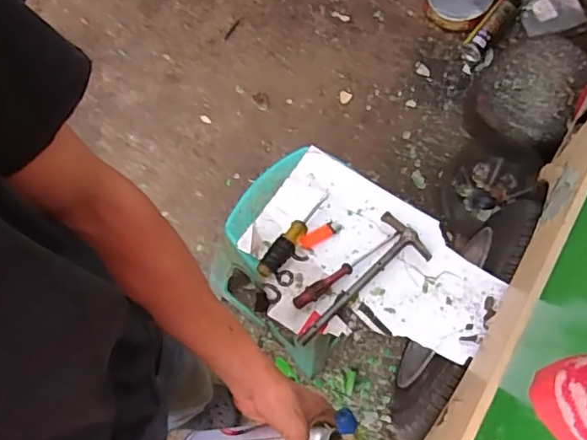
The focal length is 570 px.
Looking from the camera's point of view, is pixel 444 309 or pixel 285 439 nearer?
pixel 285 439

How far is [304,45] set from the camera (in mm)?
1587

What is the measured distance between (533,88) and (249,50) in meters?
0.755

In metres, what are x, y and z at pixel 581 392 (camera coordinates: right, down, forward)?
(0.169, 0.101, 0.329)

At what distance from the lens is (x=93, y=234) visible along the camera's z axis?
42.6cm

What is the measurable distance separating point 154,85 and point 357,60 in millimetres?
560

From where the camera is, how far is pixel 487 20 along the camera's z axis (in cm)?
154.5

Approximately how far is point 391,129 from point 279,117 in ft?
0.989

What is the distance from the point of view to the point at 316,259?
91.3 cm

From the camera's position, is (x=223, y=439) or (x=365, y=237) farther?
(x=365, y=237)

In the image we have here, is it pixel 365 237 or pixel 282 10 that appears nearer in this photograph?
pixel 365 237

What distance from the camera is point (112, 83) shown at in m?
1.552

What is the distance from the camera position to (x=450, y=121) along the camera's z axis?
1.508 m

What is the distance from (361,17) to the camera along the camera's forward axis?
1.624 m

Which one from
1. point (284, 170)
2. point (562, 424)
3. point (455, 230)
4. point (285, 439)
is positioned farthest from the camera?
point (455, 230)

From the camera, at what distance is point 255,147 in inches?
58.66

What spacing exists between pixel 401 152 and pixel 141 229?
1142mm

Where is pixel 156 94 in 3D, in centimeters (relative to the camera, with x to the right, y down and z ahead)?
(-37.3, -34.0, 154.9)

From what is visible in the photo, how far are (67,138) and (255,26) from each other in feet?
4.393

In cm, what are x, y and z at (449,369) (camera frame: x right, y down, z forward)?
(24.6, 23.6, 88.4)

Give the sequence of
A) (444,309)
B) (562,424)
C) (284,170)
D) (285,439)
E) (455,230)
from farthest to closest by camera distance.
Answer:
(455,230) → (284,170) → (444,309) → (285,439) → (562,424)

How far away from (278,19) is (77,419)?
1.452m

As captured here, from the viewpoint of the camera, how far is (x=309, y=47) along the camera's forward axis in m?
1.583
